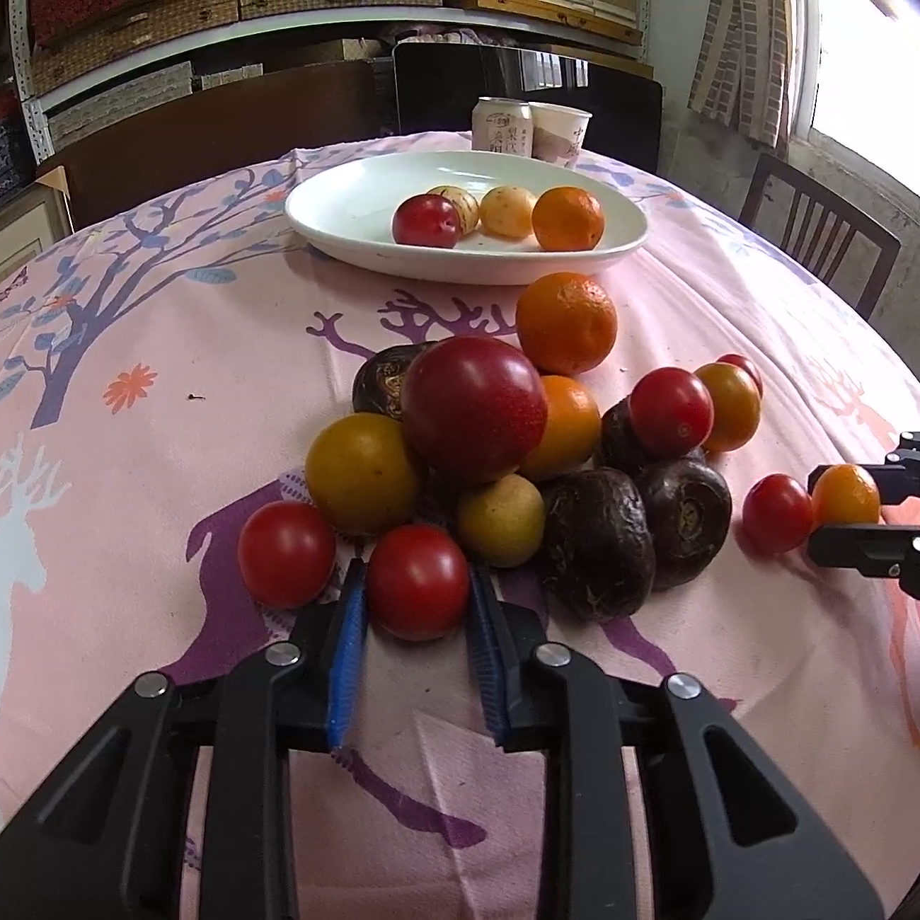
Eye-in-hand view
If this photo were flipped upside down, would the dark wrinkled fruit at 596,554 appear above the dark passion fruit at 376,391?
yes
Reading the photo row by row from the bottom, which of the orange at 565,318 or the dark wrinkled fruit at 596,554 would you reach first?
the dark wrinkled fruit
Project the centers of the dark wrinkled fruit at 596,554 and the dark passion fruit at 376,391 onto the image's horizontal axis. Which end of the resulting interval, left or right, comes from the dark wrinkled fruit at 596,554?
right
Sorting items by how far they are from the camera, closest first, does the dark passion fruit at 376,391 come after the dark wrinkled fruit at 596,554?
yes
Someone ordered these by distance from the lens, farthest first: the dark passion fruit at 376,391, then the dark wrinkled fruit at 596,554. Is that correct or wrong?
correct
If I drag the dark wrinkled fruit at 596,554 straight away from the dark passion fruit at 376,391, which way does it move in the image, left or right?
right
